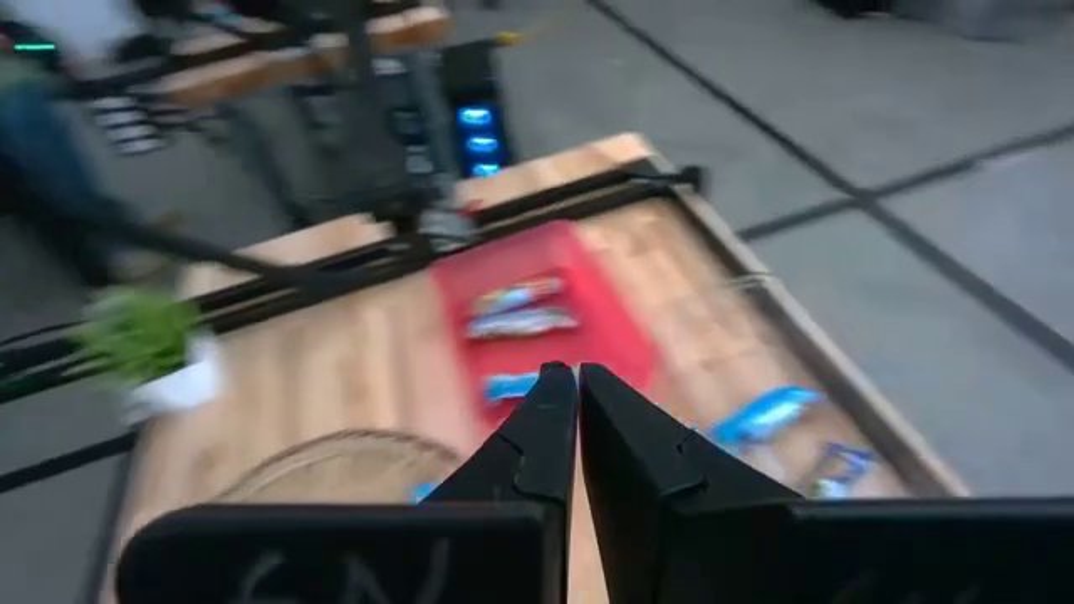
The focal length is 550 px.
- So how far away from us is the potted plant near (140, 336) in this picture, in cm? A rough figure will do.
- about 57 centimetres
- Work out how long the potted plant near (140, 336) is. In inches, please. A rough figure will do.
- about 6 inches
